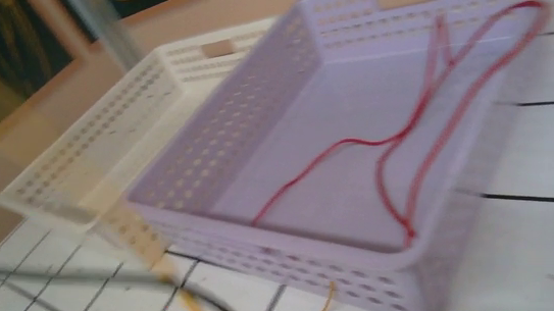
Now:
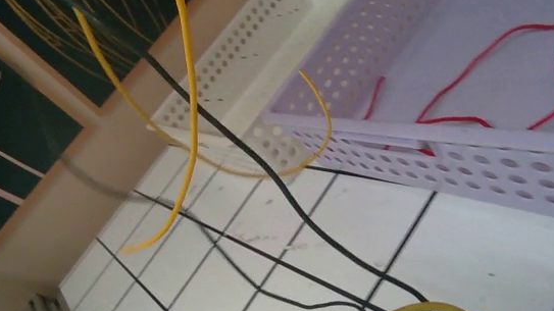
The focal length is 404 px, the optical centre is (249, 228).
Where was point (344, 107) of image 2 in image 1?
[204, 194]
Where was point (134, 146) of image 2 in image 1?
out of view
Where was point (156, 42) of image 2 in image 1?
[19, 108]
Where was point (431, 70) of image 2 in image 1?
[281, 167]
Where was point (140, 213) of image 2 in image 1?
out of view
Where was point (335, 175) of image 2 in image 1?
[195, 263]
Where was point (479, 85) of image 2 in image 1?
[319, 185]
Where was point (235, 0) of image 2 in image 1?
[109, 76]
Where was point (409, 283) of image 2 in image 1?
out of view
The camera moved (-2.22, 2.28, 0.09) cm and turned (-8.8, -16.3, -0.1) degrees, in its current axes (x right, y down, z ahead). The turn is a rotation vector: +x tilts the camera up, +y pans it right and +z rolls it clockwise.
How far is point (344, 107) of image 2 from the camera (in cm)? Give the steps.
Same point in image 1: (204, 194)
Lens distortion: small
Without the rotation = (204, 194) rotated by (8.8, 16.3, 0.1) degrees = (321, 129)
Parallax in x = 321 − 344 = -23 px
Pixels from centre = 321 − 249 = 72 px
Depth = (focal length × move right − pixels from centre × move ahead) / parallax = (404 × (-2.22) − 72 × 0.09) / (-23) = (-896.88 − 6.48) / (-23) = -903.36 / (-23) = 39.3 cm
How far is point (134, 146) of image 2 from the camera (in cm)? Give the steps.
Same point in image 1: out of view, so can't triangulate
Estimated depth ≈ 74.2 cm
